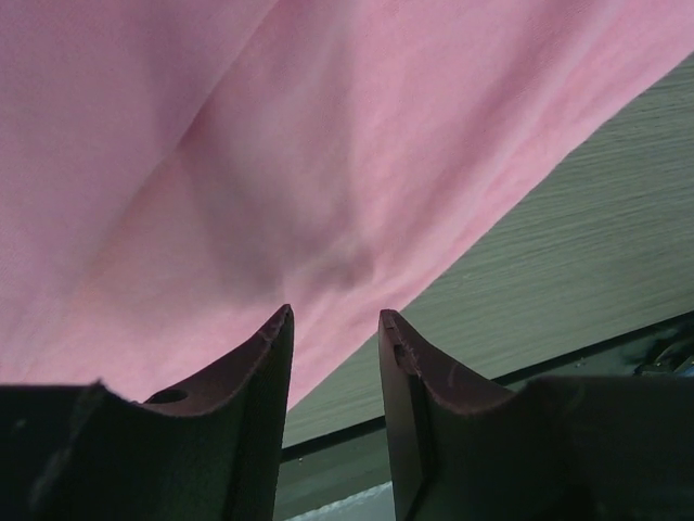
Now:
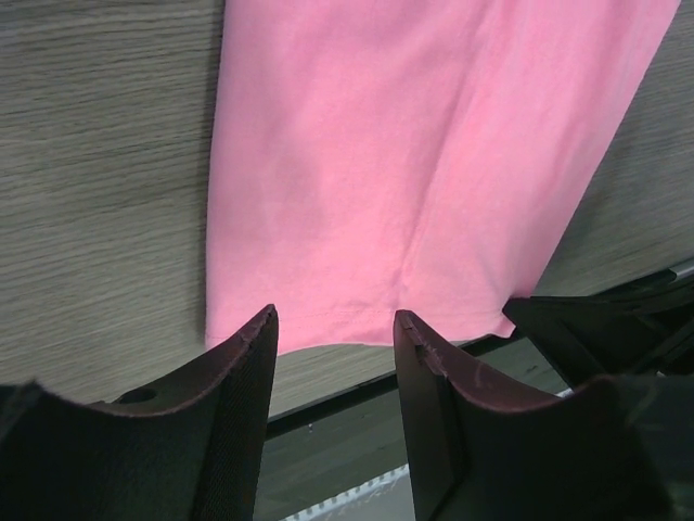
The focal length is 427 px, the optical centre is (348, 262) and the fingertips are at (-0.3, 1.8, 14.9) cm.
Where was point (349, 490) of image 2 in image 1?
[333, 502]
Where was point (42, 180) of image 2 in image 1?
out of view
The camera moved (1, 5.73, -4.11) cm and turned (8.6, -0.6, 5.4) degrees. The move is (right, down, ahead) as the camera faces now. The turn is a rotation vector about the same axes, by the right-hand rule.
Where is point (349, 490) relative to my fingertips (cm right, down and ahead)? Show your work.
Match in image 1: (333, 502)
Lens distortion: small
Corrected for the turn = (333, 502) rotated by (-8.6, 0.6, -5.4) degrees = (364, 595)
Shift in y = 595 - 490 = 105 px
Pixels from centre = 595 - 262 = 333 px
Depth = (focal length * move down - pixels from centre * move ahead) / shift = (427 * 5.73 - 333 * (-4.11)) / 105 = (2446.71 - (-1368.63)) / 105 = 3815.34 / 105 = 36.3 cm
Right of the camera = (x - centre x) * depth / focal length = (349 - 348) * 36.3 / 427 = 0.1 cm
Down from the camera = (y - centre y) * depth / focal length = (490 - 262) * 36.3 / 427 = 19.4 cm
From the fingertips = (right, down, depth) - fingertips = (0.1, 19.4, 36.3) - (-0.3, 1.8, 14.9) = (0.4, 17.6, 21.4) cm
Between the fingers? no
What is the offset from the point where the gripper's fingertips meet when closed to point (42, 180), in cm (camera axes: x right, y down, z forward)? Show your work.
Match in image 1: out of view, so can't triangulate
Estimated depth ≈ 15.0 cm
Right of the camera ≈ -10.9 cm
Down from the camera ≈ -2.9 cm
From the fingertips = (right, down, depth) - fingertips = (-10.9, -2.9, 15.0) - (-0.3, 1.8, 14.9) = (-10.6, -4.7, 0.1) cm
Between the fingers? no
